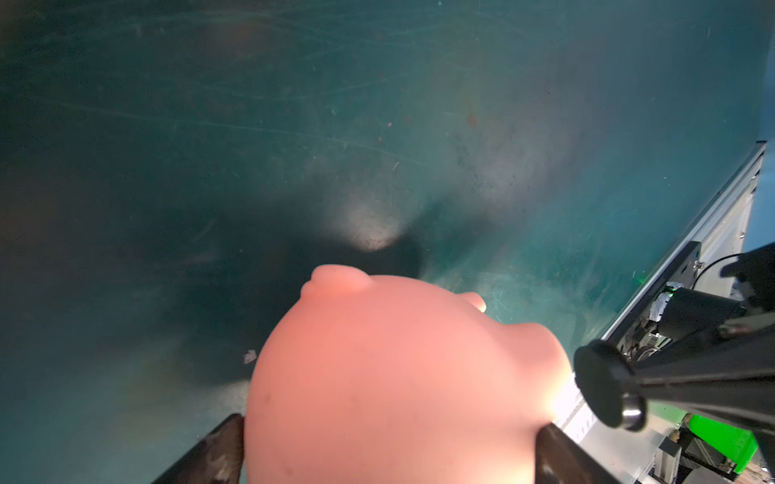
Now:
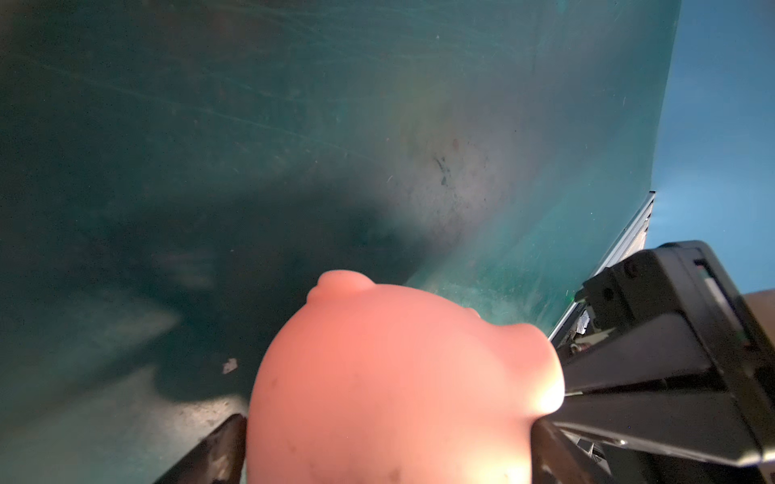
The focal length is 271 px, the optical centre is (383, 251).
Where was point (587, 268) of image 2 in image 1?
[662, 244]
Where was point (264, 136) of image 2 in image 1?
[260, 139]
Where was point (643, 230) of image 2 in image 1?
[749, 191]
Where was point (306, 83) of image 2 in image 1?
[295, 80]
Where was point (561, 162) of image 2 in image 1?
[616, 123]
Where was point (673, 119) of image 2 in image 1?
out of view
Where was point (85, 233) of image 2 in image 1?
[115, 244]
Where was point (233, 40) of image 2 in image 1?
[220, 50]
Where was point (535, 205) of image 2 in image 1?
[581, 177]
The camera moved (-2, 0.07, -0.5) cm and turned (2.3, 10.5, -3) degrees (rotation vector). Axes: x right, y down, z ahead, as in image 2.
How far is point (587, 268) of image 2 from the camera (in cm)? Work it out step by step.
Match in image 1: (662, 244)
Lens distortion: small
With the camera's turn undone = (662, 244) rotated by (-2.3, -10.5, 3) degrees = (575, 266)
Disparity in x = 575 − 587 = -12 px
Pixels from centre = 575 − 383 = 192 px
Depth = (focal length × move right − pixels from centre × move ahead) ÷ disparity = (271 × (-2) − 192 × (-0.5)) ÷ (-12) = (-542 − (-96)) ÷ (-12) = -446 ÷ (-12) = 37.2 cm
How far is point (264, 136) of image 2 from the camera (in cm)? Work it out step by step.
Match in image 1: (260, 139)
Lens distortion: small
With the camera's turn undone = (260, 139) rotated by (-2.3, -10.5, 3) degrees = (203, 132)
Disparity in x = 203 − 264 = -61 px
Pixels from centre = 203 − 383 = -180 px
Depth = (focal length × move right − pixels from centre × move ahead) ÷ disparity = (271 × (-2) − (-180) × (-0.5)) ÷ (-61) = (-542 − 90) ÷ (-61) = -632 ÷ (-61) = 10.4 cm
